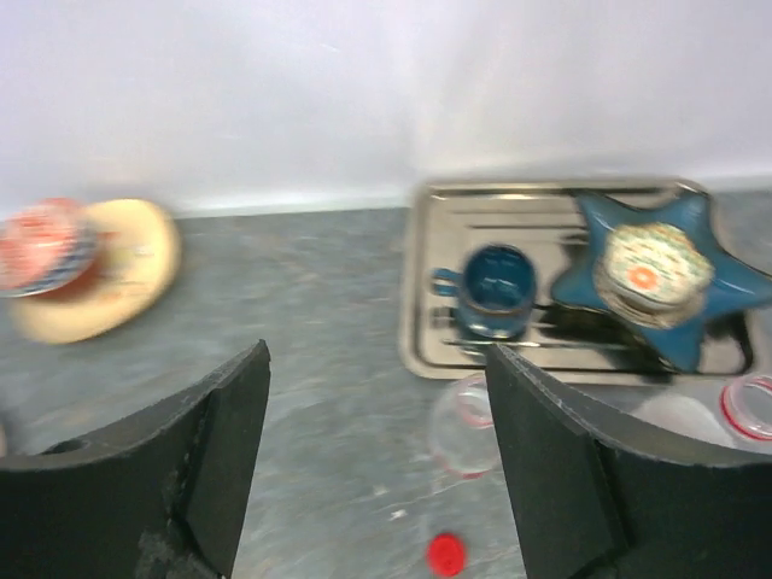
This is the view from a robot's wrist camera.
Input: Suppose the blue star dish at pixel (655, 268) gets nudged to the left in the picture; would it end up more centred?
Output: yes
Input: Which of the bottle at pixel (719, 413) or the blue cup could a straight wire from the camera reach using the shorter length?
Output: the bottle
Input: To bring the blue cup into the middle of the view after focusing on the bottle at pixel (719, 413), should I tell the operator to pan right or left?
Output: left
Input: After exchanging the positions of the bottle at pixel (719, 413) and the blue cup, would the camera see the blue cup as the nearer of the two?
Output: yes
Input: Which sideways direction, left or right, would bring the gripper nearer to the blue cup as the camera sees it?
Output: right
